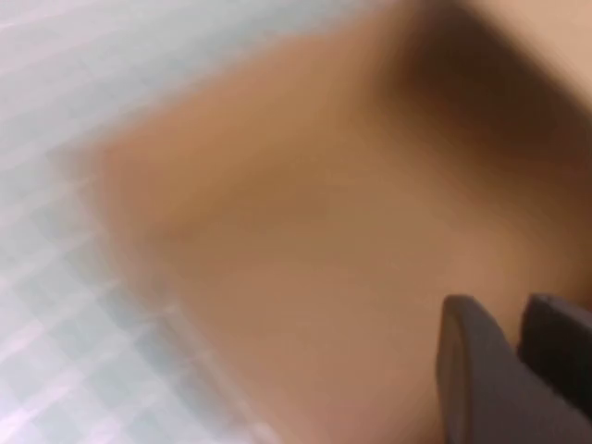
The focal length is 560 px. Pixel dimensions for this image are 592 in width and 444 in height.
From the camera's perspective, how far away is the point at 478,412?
0.214 ft

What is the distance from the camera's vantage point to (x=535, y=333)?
11.2 centimetres

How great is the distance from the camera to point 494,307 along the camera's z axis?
36.7 cm

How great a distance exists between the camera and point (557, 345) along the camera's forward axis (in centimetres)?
10.1

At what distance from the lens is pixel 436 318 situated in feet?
1.214

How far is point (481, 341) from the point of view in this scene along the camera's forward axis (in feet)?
0.295

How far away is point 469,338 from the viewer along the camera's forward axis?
0.299 feet

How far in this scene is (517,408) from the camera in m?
0.066

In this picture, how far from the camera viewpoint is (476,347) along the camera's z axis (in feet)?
0.288
